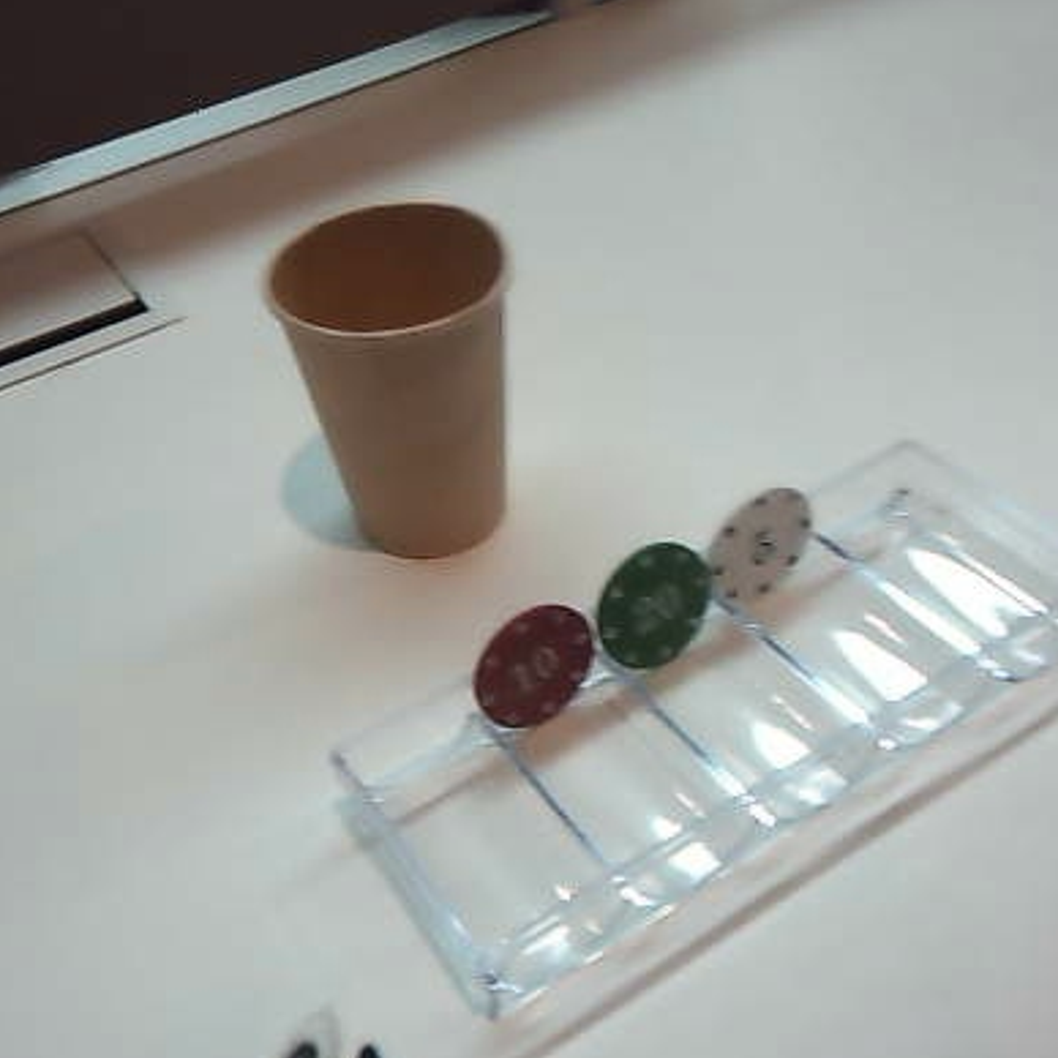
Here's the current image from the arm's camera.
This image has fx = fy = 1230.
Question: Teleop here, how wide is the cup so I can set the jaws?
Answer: 5.9 cm, roughly.

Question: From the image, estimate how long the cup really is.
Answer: It's 10.9 cm long.

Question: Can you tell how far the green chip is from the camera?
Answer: Estimated at 34.6 cm.

